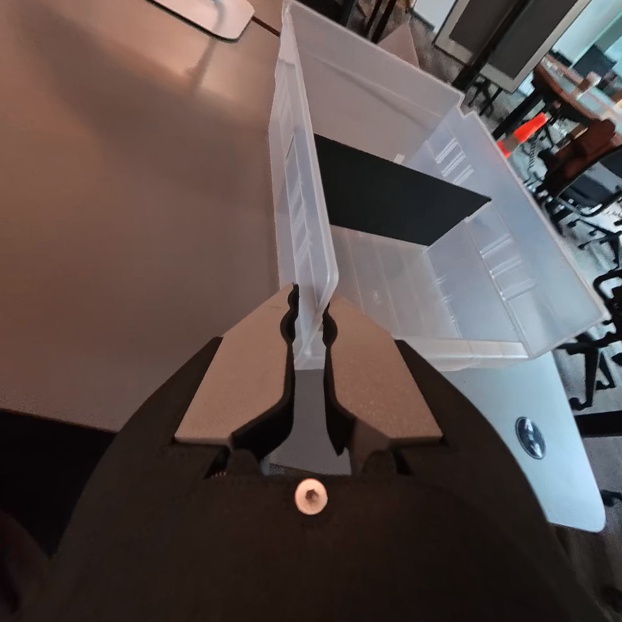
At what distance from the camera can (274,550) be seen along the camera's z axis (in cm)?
4.3

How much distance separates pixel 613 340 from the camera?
143.9cm

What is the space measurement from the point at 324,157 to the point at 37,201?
7.68 inches

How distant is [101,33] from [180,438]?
1.359ft

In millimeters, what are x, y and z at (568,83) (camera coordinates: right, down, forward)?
(2045, -1805, 2146)

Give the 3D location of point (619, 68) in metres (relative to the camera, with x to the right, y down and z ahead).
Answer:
(4.897, -3.848, 4.295)

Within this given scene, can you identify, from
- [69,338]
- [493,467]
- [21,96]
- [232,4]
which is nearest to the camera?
[493,467]

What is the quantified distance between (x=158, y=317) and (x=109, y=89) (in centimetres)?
23.2

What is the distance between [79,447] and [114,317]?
0.234 ft

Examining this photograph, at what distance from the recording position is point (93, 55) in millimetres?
254

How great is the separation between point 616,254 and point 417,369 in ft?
13.75

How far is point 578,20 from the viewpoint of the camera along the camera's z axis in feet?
14.78

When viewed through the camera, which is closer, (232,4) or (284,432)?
(284,432)

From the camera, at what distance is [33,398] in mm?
131

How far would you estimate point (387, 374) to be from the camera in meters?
0.08

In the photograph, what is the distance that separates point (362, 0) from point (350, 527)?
599.2 centimetres

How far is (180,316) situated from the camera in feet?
0.58

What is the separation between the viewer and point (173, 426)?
0.07 meters

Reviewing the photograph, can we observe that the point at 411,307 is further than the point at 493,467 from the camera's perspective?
Yes

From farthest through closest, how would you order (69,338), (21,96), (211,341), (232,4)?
(232,4), (21,96), (69,338), (211,341)

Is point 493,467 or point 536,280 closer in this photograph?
point 493,467

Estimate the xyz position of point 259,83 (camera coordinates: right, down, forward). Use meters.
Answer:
(-0.066, -0.293, 0.347)

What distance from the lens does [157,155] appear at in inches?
9.05
